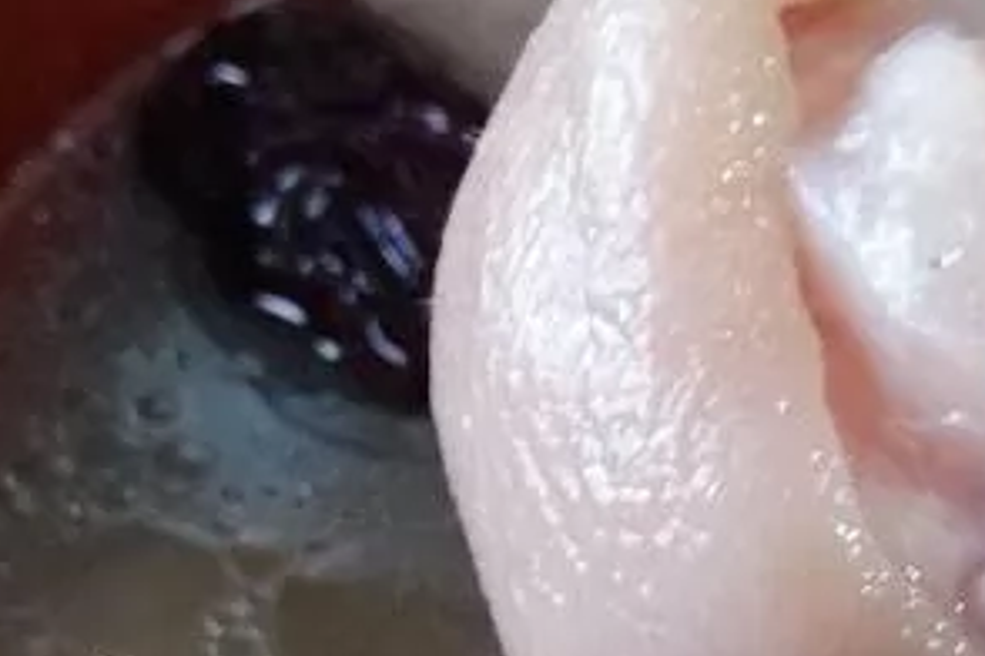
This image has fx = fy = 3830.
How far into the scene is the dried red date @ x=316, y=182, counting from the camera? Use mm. 238 mm
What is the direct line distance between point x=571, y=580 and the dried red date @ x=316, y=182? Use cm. 7.3 cm
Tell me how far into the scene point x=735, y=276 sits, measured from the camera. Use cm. 17.2 cm
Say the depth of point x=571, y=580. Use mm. 175 mm
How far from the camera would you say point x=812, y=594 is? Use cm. 17.0 cm
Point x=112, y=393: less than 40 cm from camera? Yes
